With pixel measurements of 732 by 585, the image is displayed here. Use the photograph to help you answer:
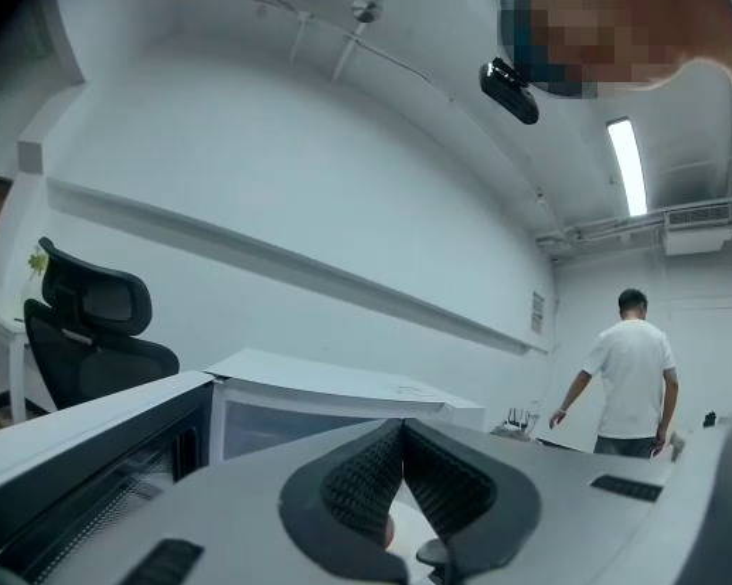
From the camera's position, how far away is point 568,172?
1.580 metres

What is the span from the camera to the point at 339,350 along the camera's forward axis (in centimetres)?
138.6

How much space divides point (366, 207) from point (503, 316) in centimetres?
173.3

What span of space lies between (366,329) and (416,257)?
652mm

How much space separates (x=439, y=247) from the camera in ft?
5.465

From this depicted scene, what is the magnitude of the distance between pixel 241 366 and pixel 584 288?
3.875 meters

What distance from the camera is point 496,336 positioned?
206.7 cm

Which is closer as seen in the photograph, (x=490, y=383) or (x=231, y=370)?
(x=231, y=370)

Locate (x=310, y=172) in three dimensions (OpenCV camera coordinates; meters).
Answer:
(-0.368, -0.776, 1.311)

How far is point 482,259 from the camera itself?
188.1 centimetres

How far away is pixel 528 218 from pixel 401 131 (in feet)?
6.412

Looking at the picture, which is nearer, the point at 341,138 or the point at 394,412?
the point at 394,412

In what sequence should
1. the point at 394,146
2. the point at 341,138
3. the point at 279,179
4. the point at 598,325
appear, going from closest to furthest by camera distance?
the point at 279,179
the point at 341,138
the point at 394,146
the point at 598,325

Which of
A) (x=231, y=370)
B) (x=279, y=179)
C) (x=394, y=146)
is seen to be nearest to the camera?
(x=231, y=370)

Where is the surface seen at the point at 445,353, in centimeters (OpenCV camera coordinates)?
(69.7, 53.9, 175.1)

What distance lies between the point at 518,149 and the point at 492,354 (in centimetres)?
223.9

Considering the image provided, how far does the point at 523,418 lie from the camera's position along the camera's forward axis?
76.08 inches

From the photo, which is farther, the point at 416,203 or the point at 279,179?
the point at 416,203

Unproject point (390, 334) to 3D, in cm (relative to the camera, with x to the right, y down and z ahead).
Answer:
(17.6, 31.6, 155.7)

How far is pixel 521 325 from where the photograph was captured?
2.092 m

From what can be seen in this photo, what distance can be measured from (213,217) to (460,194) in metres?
1.990

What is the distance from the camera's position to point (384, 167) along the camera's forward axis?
154.4 centimetres

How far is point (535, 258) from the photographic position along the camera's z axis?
243.5cm
